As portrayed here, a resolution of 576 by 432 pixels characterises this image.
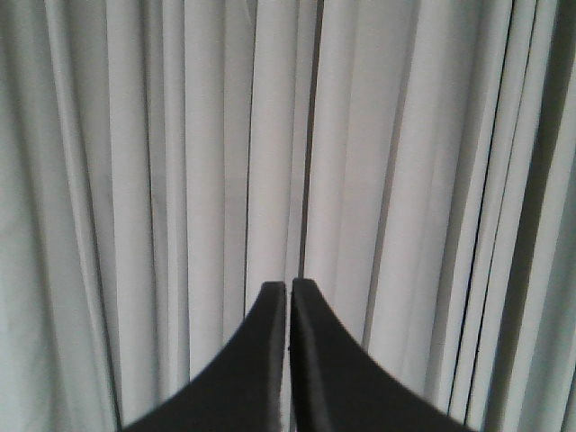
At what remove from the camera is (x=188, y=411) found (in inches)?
2.45

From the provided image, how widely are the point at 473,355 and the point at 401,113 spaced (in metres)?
0.468

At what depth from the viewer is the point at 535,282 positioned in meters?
0.823

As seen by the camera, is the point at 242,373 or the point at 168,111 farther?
the point at 168,111

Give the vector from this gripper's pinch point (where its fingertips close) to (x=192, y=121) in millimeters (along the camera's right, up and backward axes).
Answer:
(-162, 164, -625)

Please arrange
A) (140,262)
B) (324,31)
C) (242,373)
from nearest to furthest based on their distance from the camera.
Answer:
(242,373)
(324,31)
(140,262)

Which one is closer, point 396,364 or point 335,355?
point 335,355

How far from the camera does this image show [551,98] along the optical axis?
757mm

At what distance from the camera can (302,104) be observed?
2.583ft

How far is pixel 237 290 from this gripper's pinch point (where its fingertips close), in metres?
0.783

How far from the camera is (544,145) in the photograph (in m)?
0.777

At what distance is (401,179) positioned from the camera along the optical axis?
30.76 inches

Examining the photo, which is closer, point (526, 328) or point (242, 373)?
point (242, 373)

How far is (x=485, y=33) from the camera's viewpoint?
2.384ft

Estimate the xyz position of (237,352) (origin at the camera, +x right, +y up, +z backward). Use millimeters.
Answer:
(-9, -27, -81)

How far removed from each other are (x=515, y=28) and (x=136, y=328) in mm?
843

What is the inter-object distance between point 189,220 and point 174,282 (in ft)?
0.429

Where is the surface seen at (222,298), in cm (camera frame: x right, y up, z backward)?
(-12.8, -18.7, -86.2)

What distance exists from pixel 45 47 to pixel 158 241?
0.382m

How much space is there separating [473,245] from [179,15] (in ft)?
2.068

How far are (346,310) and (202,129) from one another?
446 millimetres

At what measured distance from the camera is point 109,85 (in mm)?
738

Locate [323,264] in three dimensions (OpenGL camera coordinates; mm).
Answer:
(63, -115, -817)

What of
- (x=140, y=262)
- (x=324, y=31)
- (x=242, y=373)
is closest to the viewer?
(x=242, y=373)

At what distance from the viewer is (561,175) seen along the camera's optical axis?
773 mm

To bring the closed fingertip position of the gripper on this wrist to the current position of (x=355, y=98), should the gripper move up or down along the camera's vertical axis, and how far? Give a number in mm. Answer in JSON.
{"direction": "up", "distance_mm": 206}

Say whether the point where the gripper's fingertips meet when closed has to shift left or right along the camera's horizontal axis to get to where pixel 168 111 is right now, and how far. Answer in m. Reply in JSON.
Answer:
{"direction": "left", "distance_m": 0.201}
